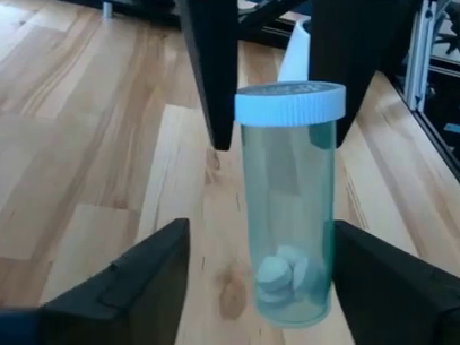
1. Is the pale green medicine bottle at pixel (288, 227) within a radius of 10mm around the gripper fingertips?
No.
